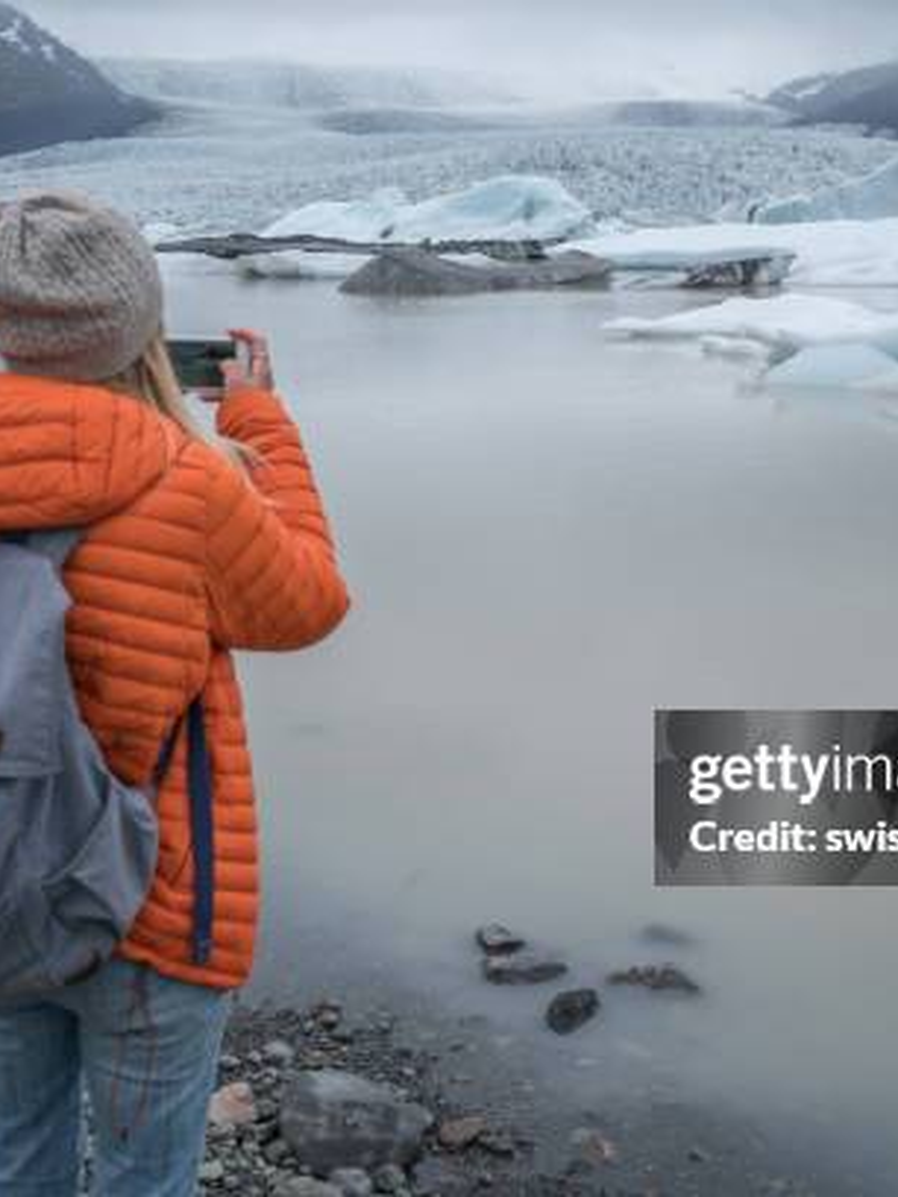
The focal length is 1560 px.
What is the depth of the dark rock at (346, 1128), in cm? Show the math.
Edges: (278, 1121), (432, 1121)
True size ≈ 17.5 cm
Apparent size = 432 − 278 = 154 px
Depth = focal length × true size ÷ apparent size = 1560 × 17.5 ÷ 154 = 177.3 cm
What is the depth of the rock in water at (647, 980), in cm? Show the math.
Edges: (605, 979), (701, 988)
True size ≈ 13.4 cm
Apparent size = √((701 − 605)² + (988 − 979)²) = 96 px
Depth = focal length × true size ÷ apparent size = 1560 × 13.4 ÷ 96 = 217.8 cm
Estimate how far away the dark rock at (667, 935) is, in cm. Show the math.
Edges: (639, 932), (696, 941)
True size ≈ 8.5 cm
Apparent size = √((696 − 639)² + (941 − 932)²) = 58 px
Depth = focal length × true size ÷ apparent size = 1560 × 8.5 ÷ 58 = 228.6 cm
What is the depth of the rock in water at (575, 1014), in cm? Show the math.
Edges: (544, 1010), (598, 1010)
True size ≈ 7.3 cm
Apparent size = 598 − 544 = 54 px
Depth = focal length × true size ÷ apparent size = 1560 × 7.3 ÷ 54 = 210.9 cm
